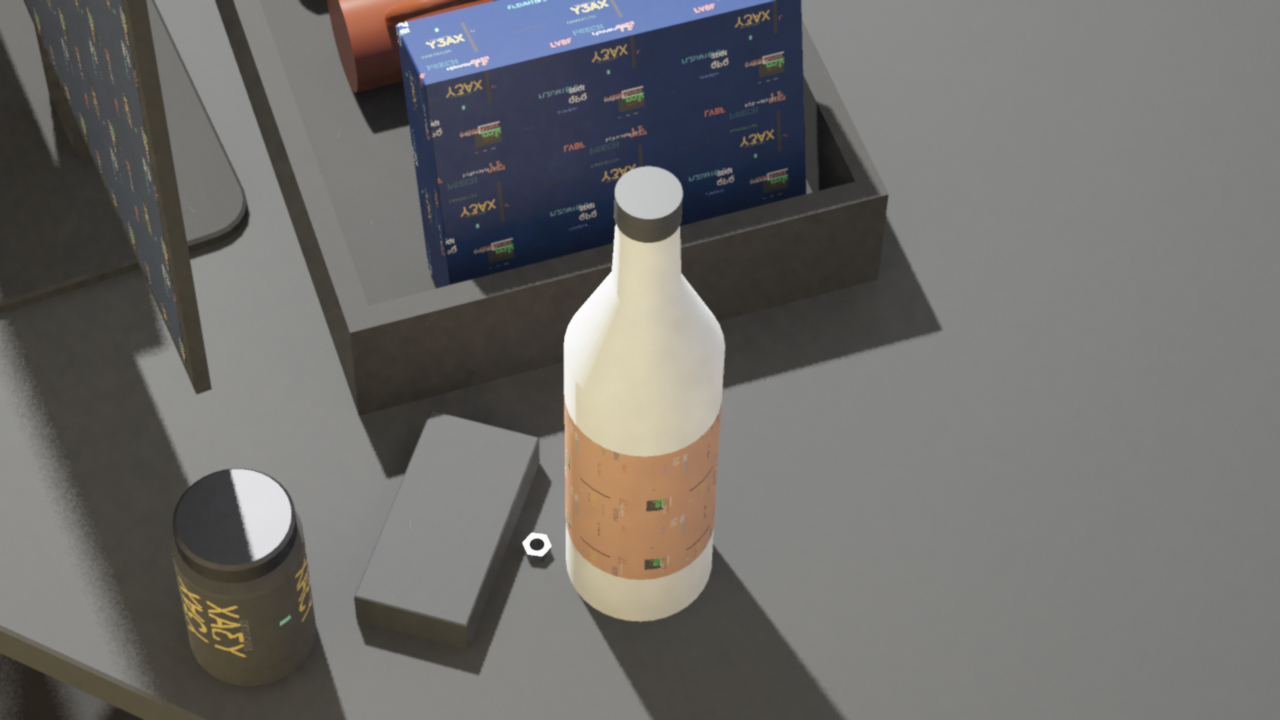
Measured from the camera, the bottle seen at <642, 418> is 1.4m away.
The box seen at <594, 114> appears at a camera distance of 1.6m.
From the lens, the jar seen at <243, 577> is about 1.5m away.
Of pixel <634, 271> and pixel <698, 231>, the one with the larger depth is pixel <698, 231>.
In camera coordinates, the nut seen at <537, 541> has a depth of 1.6m.
The camera is separated from pixel <333, 718> by 1.5m.
